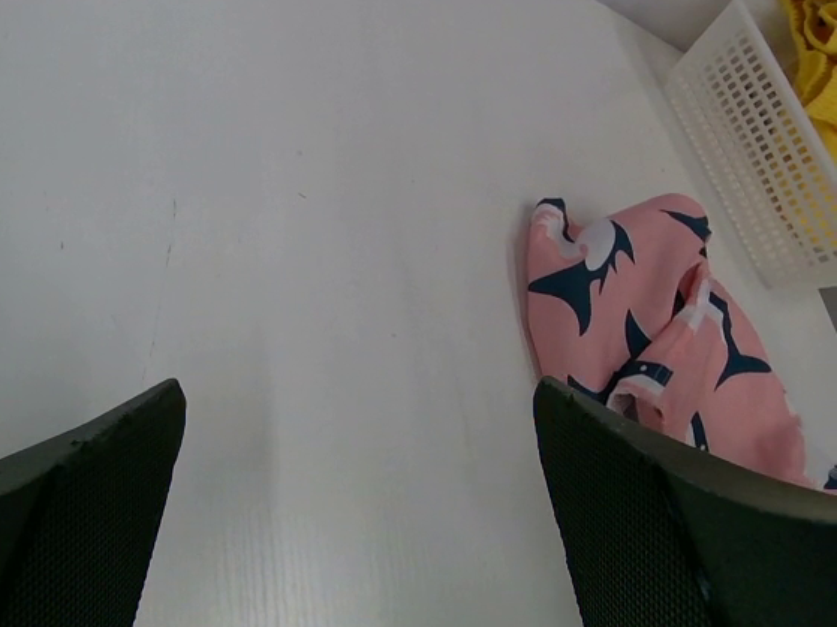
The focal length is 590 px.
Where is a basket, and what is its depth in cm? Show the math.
Location: (768, 165)
Opposite edges: (715, 22), (801, 280)
Span in pixels = sqrt((801 - 715)^2 + (280 - 22)^2) = 272 px
True span: about 28.5 cm
Depth = focal length * true span / span in pixels = 590 * 28.5 / 272 = 61.8 cm
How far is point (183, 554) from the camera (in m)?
0.220
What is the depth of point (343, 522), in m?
0.260
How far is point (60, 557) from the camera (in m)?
0.090
